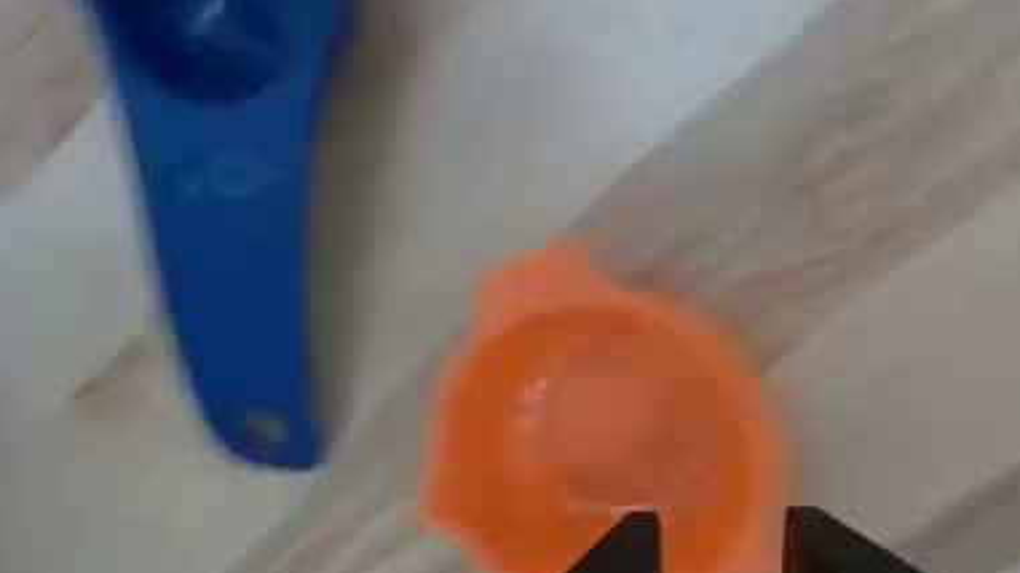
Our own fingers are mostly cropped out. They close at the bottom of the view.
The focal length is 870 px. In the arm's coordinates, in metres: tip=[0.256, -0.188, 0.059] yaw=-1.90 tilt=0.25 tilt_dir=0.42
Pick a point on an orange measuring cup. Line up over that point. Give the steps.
Orange measuring cup: at (606, 419)
Going straight down, the gripper lands at: (743, 463)
Error right in the picture ≈ -0.029 m
Error up in the picture ≈ 0.004 m
Picture right, in the arm's axes = (cos(yaw), sin(yaw)) = (cos(-1.90), sin(-1.90)) = (-0.323, -0.946)
Picture up, in the arm's axes = (-sin(yaw), cos(yaw)) = (0.946, -0.323)
Move = error right * picture right + error up * picture up = -0.029 * (-0.323, -0.946) + 0.004 * (0.946, -0.323) = (0.013, 0.026) m
New position = tip + move = (0.256, -0.188) + (0.013, 0.026) = (0.269, -0.162) m
Distance to move = sqrt(0.013^2 + 0.026^2) = 0.029 m
Lined up to begin with (within 0.02 m)? 0.029 >= 0.02, so no
